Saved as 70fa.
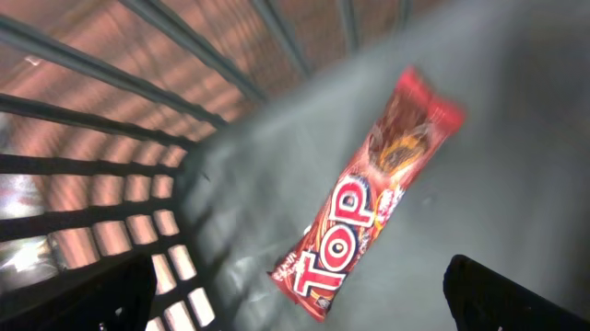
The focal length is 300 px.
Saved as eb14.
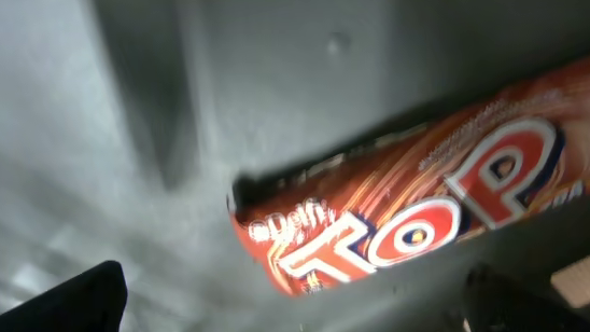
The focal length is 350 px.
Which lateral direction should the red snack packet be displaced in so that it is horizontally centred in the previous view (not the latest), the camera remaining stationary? Left.
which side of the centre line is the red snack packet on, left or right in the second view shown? Right.
